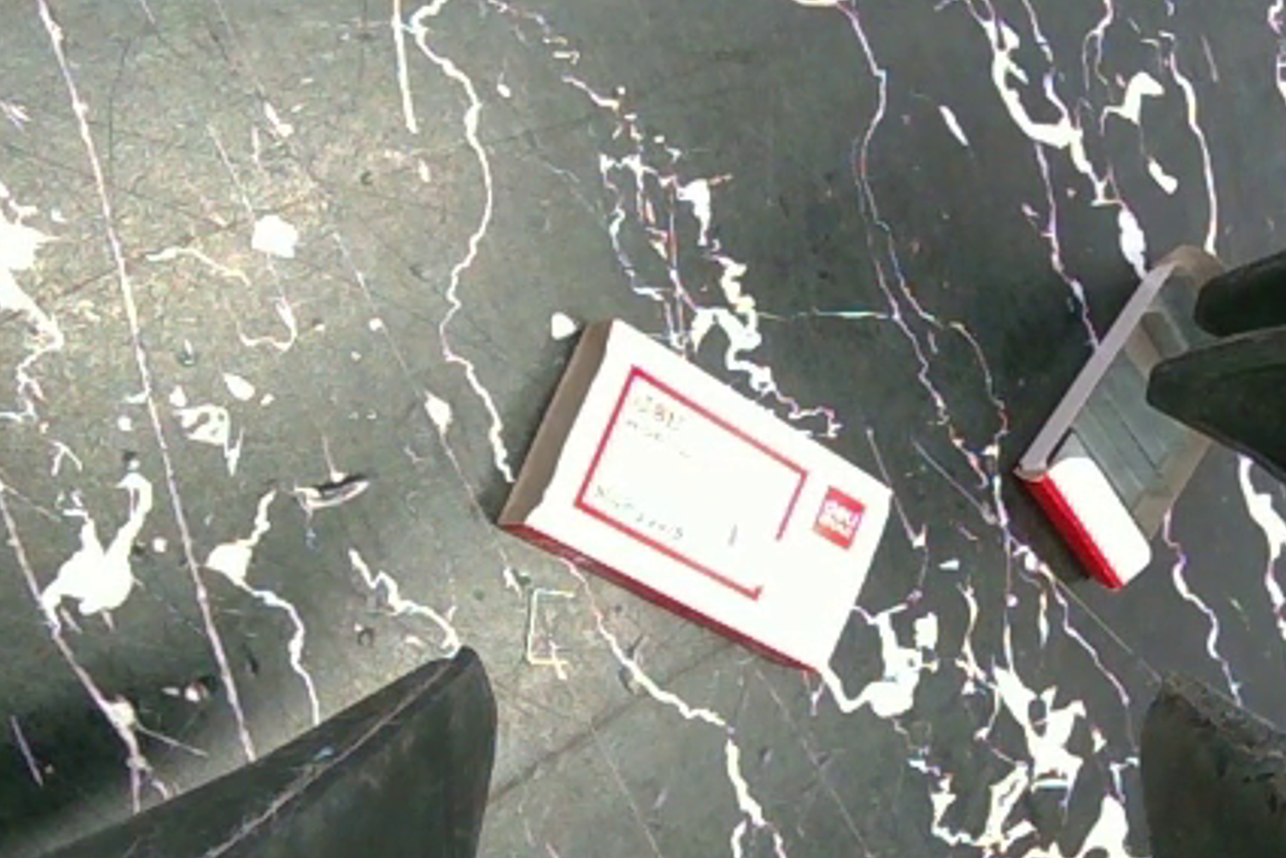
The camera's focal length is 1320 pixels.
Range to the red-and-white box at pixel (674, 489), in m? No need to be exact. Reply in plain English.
Measured from the camera, the red-and-white box at pixel (674, 489) is 0.23m away.
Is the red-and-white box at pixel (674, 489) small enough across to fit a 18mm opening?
no
